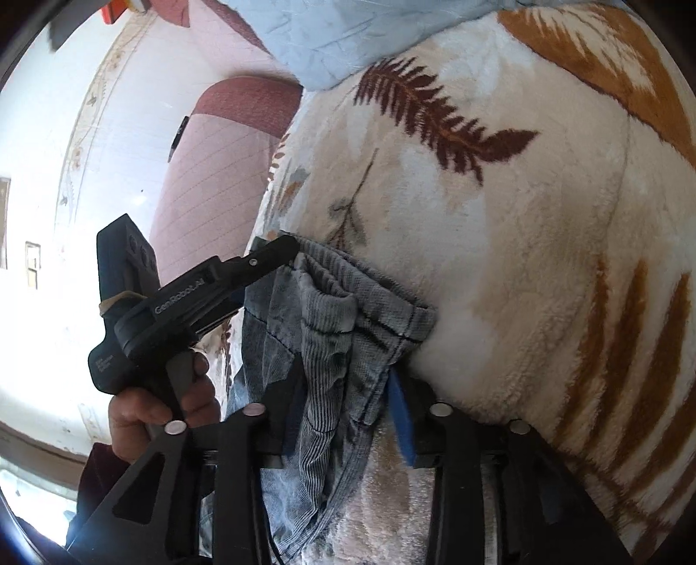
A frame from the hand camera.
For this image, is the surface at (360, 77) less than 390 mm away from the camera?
yes
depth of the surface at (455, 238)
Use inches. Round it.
4 in
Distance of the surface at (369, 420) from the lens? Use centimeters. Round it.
11 cm
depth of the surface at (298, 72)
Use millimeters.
266 mm
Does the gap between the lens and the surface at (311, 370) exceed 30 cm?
no
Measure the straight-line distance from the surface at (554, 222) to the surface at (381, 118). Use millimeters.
152 mm
